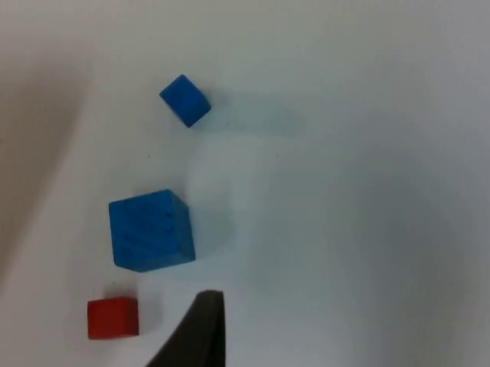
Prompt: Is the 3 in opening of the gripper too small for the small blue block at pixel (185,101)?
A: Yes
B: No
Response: B

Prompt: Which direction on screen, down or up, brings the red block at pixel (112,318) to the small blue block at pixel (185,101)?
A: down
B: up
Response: B

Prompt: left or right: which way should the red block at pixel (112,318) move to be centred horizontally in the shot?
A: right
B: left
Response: A

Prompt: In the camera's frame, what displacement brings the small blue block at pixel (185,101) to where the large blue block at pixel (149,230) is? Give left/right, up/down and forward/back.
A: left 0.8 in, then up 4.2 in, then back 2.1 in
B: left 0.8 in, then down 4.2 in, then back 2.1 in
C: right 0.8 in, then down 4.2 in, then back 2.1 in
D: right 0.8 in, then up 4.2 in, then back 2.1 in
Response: B

